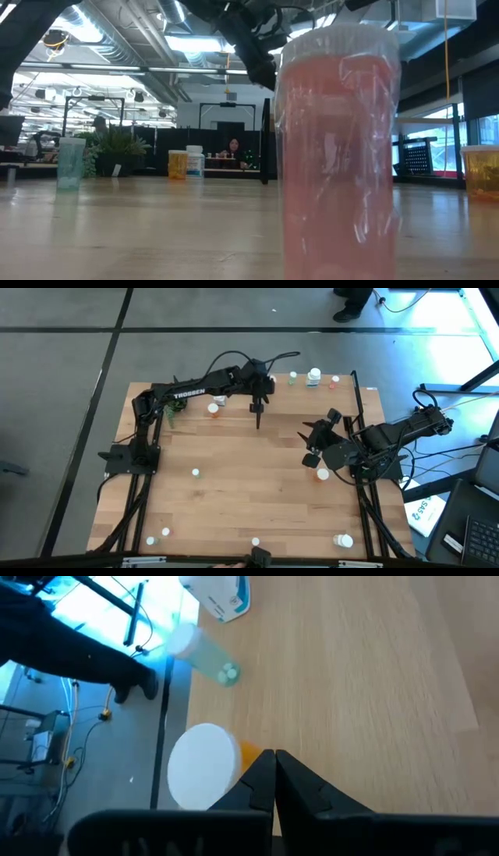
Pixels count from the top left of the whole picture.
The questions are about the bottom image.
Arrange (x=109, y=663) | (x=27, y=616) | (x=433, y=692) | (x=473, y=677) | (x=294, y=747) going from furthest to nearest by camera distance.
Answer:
(x=109, y=663), (x=27, y=616), (x=473, y=677), (x=294, y=747), (x=433, y=692)

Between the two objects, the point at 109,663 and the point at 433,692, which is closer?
the point at 433,692

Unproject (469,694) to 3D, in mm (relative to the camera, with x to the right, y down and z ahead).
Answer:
(218, -24, 251)

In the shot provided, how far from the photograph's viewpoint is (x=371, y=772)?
5.76 inches

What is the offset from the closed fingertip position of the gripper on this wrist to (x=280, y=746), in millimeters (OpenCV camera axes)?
(11, 1, 73)

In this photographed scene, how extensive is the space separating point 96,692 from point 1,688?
6.387 feet

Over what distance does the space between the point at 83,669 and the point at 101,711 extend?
73.5 cm

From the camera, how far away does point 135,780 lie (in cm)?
182.1

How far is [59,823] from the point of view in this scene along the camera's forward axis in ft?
7.223

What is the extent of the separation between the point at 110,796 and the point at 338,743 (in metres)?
2.190

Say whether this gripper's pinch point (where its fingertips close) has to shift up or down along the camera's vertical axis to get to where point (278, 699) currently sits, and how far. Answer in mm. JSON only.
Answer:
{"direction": "up", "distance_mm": 34}

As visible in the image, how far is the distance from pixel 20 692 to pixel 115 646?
90.35 inches

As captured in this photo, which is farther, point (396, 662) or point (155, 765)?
point (155, 765)

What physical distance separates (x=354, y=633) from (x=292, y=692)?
6.0 centimetres

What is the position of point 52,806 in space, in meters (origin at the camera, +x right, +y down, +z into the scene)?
(-1.828, 0.810, 2.282)

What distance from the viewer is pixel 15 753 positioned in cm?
280.0

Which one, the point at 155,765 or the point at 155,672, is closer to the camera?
the point at 155,765

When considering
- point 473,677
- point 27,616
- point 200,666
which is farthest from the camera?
point 27,616

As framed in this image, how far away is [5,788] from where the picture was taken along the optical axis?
2178 millimetres

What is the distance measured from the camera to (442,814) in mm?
124

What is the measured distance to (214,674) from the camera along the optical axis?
0.710 ft

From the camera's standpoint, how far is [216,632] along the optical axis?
257 millimetres

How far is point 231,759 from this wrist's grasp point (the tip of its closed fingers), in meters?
0.025

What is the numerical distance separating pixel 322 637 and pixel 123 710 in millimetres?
2306

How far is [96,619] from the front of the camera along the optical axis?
282.5cm

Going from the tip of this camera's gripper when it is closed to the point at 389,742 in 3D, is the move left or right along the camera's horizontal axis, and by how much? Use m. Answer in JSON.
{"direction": "right", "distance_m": 0.070}

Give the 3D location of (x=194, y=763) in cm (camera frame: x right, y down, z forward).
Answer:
(-3.1, 2.4, 13.7)
